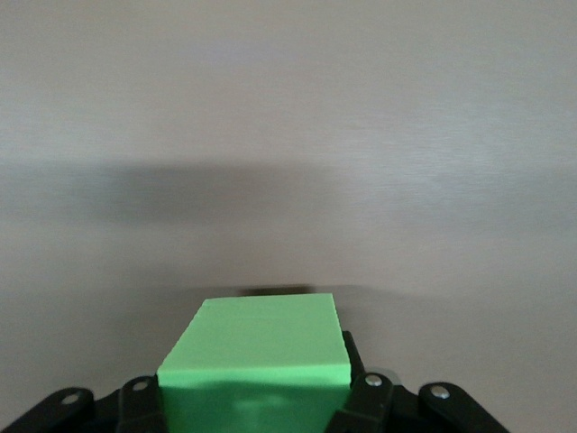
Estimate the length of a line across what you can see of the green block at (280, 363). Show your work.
Actual span ≈ 6.0 cm
Opposite edges: (162, 363), (349, 363)
Span in the image = 349 − 162 = 187 px
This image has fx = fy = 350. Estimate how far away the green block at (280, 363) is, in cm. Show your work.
Distance from the camera = focal length × actual span ÷ span in the image = 350 × 6.0 ÷ 187 = 11.2 cm
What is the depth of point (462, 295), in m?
0.183
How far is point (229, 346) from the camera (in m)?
0.119
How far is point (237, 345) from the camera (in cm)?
11.9
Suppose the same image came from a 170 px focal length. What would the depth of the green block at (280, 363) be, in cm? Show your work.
Distance from the camera = focal length × actual span ÷ span in the image = 170 × 6.0 ÷ 187 = 5.5 cm
